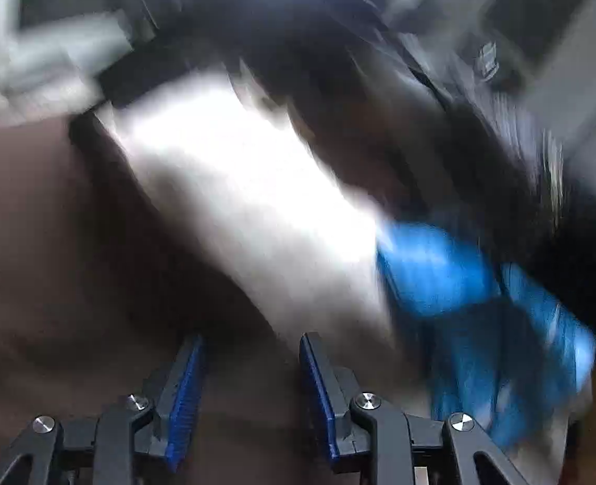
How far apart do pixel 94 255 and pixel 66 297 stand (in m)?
0.03

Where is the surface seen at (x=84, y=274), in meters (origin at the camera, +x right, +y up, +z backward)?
(-0.097, -0.014, -0.123)

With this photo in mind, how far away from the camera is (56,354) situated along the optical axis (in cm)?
9.9

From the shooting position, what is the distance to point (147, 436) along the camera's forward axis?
0.213ft

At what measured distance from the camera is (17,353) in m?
0.09

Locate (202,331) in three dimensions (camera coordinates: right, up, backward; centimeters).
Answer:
(-4.3, -4.1, -13.8)

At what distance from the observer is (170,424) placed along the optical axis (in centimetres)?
6.8

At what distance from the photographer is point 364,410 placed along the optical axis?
7.9cm

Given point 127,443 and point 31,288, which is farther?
point 31,288

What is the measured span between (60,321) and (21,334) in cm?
2.0

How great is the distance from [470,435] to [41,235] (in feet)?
0.61

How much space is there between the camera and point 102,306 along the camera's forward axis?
12.1cm

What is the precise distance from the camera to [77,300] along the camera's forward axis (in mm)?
116

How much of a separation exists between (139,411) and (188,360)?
0.109 feet

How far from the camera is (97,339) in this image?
0.368 ft

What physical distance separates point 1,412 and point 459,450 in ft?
0.52

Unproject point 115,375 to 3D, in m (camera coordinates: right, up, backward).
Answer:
(-0.073, -0.055, -0.108)

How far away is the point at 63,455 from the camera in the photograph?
5.2 cm

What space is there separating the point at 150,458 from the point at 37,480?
3.0 cm

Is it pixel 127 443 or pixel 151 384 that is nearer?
pixel 127 443
